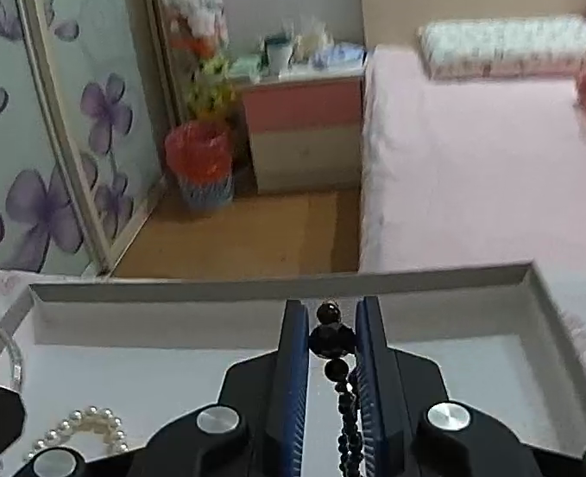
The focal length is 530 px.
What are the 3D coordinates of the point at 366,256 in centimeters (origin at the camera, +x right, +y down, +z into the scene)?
(13.2, 3.2, 95.6)

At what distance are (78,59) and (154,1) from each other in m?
0.623

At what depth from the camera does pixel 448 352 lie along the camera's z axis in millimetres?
283

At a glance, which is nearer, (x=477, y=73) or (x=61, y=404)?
(x=61, y=404)

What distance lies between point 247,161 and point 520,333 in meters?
1.936

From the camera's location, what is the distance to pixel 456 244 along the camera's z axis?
2.975ft

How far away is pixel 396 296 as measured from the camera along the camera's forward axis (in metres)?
0.305

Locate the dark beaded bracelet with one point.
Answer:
(344, 434)

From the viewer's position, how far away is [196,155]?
1937mm

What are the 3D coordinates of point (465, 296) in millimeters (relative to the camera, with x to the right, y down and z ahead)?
(99, 35, 298)

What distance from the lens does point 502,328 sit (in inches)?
11.32

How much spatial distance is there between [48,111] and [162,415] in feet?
4.704

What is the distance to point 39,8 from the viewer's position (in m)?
1.309

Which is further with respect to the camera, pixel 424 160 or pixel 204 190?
pixel 204 190

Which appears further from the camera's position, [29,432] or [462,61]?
[462,61]

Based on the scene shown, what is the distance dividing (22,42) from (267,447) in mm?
1566

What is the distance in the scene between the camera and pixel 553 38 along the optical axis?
1.567 metres

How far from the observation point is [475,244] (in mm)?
898
